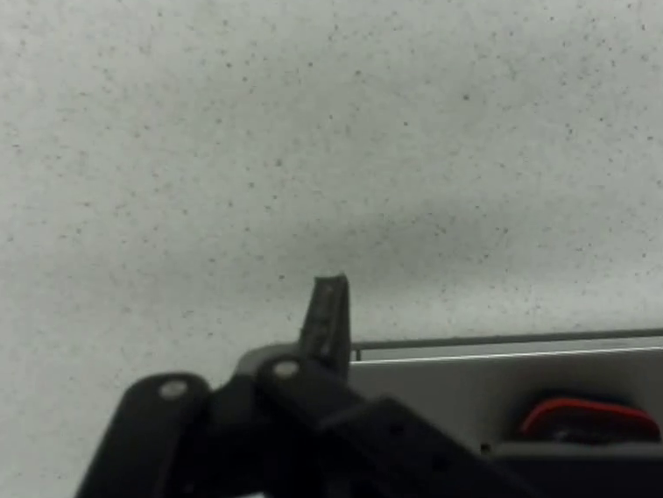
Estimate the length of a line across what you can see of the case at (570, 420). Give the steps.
True span: about 6.9 cm
Opposite edges: (523, 417), (658, 426)
Span in pixels = sqrt((658 - 523)^2 + (426 - 417)^2) = 135 px
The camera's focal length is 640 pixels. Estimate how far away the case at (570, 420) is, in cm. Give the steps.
Depth = focal length * true span / span in pixels = 640 * 6.9 / 135 = 32.7 cm
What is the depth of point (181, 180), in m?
0.29
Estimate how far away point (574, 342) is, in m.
0.34
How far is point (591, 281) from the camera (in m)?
0.33
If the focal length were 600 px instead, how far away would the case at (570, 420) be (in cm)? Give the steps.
Depth = focal length * true span / span in pixels = 600 * 6.9 / 135 = 30.7 cm
